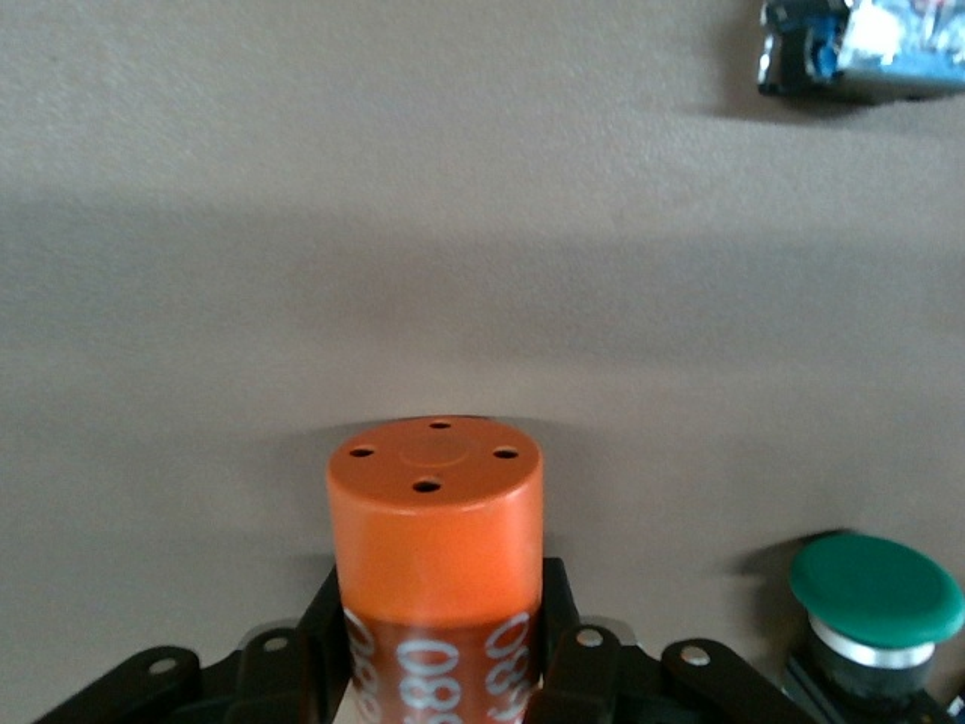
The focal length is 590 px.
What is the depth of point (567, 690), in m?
0.093
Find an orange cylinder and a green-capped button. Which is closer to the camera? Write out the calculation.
Orange cylinder: pixel (433, 496), depth ≈ 10.7 cm
Green-capped button: pixel (882, 595), depth ≈ 15.0 cm
Depths: 10.7 < 15.0
Closer: orange cylinder
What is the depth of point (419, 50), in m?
0.119
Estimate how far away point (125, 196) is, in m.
0.120
